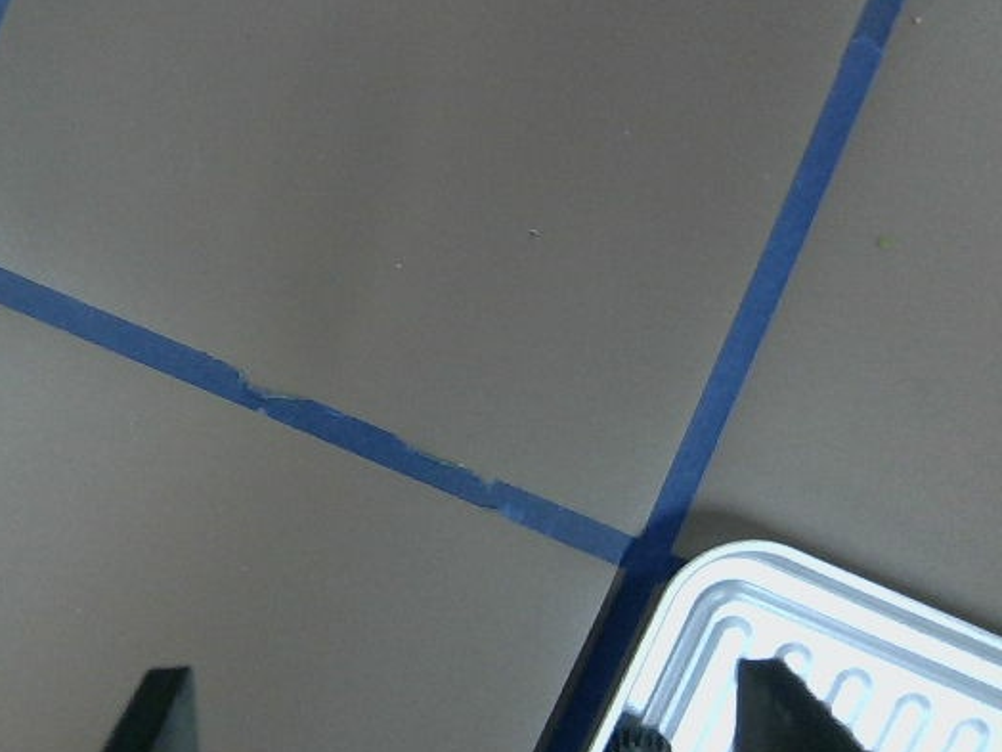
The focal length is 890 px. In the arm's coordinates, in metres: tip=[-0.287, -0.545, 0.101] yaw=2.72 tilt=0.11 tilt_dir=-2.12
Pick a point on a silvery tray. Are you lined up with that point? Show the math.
Silvery tray: pixel (849, 672)
Where the gripper would land: (430, 556)
Offset right in the picture ≈ 0.126 m
Offset up in the picture ≈ -0.038 m
Picture right, in the arm's axes = (cos(yaw), sin(yaw)) = (cos(2.72), sin(2.72)) = (-0.912, 0.409)
Picture up, in the arm's axes = (-sin(yaw), cos(yaw)) = (-0.409, -0.912)
Move = offset right · picture right + offset up · picture up = 0.126 · (-0.912, 0.409) + (-0.038) · (-0.409, -0.912) = (-0.099, 0.086) m
New position = tip + move = (-0.287, -0.545) + (-0.099, 0.086) = (-0.386, -0.459) m
Distance to move = √((-0.099)² + 0.086²) = 0.131 m
Lined up (within 0.02 m)? 0.131 ≥ 0.02, so no
